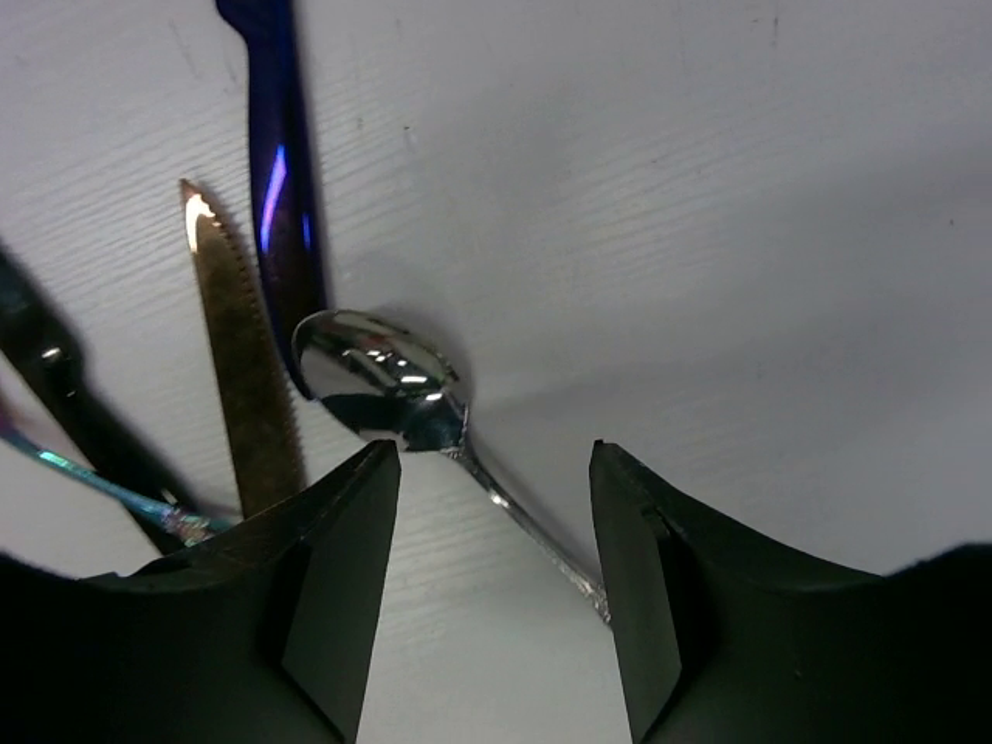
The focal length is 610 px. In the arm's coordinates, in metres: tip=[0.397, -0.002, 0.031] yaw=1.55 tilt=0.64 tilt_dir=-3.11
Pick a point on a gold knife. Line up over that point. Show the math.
Gold knife: at (267, 458)
Where the gripper would land: (495, 424)
Gap right in the picture ≈ -0.066 m
Gap up in the picture ≈ -0.009 m
Picture right, in the arm's axes = (cos(yaw), sin(yaw)) = (cos(1.55), sin(1.55)) = (0.021, 1.000)
Picture up, in the arm's axes = (-sin(yaw), cos(yaw)) = (-1.000, 0.021)
Move = gap right · picture right + gap up · picture up = -0.066 · (0.021, 1.000) + (-0.009) · (-1.000, 0.021) = (0.008, -0.066) m
New position = tip + move = (0.397, -0.002) + (0.008, -0.066) = (0.405, -0.068) m
Length of the move = √(0.008² + (-0.066)²) = 0.066 m
Lined up before moving (within 0.02 m)? 0.066 ≥ 0.02, so no
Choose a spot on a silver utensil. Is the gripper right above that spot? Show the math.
Silver utensil: at (374, 372)
Where the gripper would land: (495, 424)
Gap right in the picture ≈ -0.028 m
Gap up in the picture ≈ 0.019 m
Picture right, in the arm's axes = (cos(yaw), sin(yaw)) = (cos(1.55), sin(1.55)) = (0.021, 1.000)
Picture up, in the arm's axes = (-sin(yaw), cos(yaw)) = (-1.000, 0.021)
Move = gap right · picture right + gap up · picture up = -0.028 · (0.021, 1.000) + 0.019 · (-1.000, 0.021) = (-0.020, -0.028) m
New position = tip + move = (0.397, -0.002) + (-0.020, -0.028) = (0.377, -0.030) m
Length of the move = √((-0.020)² + (-0.028)²) = 0.034 m
Lined up (within 0.02 m)? 0.034 ≥ 0.02, so no
